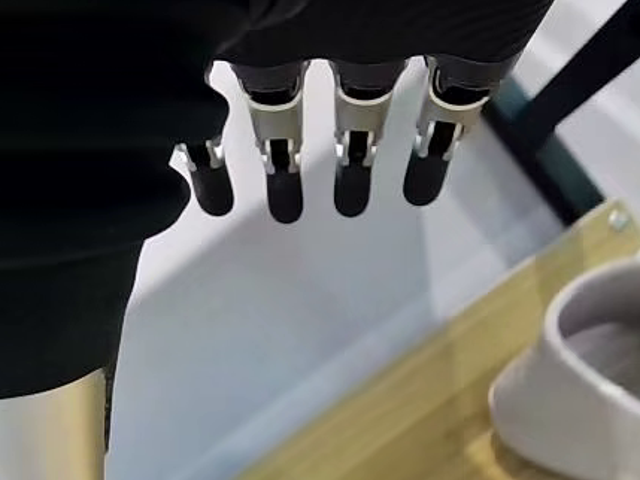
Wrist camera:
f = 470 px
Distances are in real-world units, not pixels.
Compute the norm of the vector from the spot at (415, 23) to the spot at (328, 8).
That's roughly 1.5cm.
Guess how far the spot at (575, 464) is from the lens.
About 17.4cm from the camera.
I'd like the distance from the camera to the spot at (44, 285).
About 6.1cm.
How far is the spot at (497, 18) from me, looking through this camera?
8.1cm from the camera.
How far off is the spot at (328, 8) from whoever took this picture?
I'd estimate 7.5cm.
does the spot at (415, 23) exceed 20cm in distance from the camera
no
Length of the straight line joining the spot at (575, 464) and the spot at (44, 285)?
It comes to 19.4cm.
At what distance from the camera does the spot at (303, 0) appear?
Somewhere near 6.7cm.
